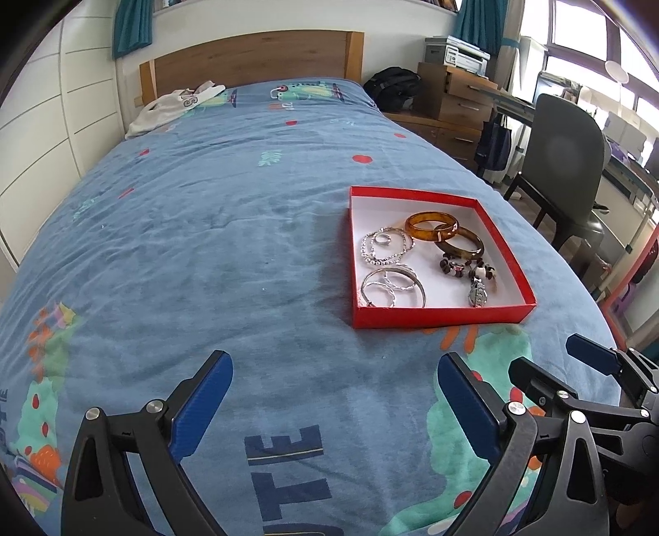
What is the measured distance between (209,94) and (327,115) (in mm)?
782

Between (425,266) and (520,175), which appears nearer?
(425,266)

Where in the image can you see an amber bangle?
(431, 226)

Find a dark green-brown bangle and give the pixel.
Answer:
[459, 245]

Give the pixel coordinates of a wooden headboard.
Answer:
[251,56]

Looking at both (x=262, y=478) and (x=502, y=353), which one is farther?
(x=502, y=353)

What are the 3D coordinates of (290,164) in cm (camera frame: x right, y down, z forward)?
(-8.8, -23.4, 47.0)

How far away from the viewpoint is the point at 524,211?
143.9 cm

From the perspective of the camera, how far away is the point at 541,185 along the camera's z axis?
0.748 meters

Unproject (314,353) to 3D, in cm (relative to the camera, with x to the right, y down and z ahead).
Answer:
(-1.7, 6.2, 21.3)

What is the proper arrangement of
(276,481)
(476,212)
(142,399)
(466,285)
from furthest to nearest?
(476,212)
(466,285)
(142,399)
(276,481)

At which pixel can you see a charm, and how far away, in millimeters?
(470, 272), 280 millimeters

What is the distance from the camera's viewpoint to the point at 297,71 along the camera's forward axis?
4.029 ft

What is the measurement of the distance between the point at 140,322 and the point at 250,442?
182 millimetres

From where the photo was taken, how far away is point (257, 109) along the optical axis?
2.951 ft

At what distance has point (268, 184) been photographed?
40.6 centimetres

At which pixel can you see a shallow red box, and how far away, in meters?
[437, 318], 0.220 meters

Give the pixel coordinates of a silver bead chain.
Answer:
[385, 246]

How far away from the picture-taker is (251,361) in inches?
8.09

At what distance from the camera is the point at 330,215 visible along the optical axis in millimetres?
342

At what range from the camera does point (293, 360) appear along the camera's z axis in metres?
0.208

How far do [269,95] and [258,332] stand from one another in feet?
4.339

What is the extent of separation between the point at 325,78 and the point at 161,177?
48.66 inches
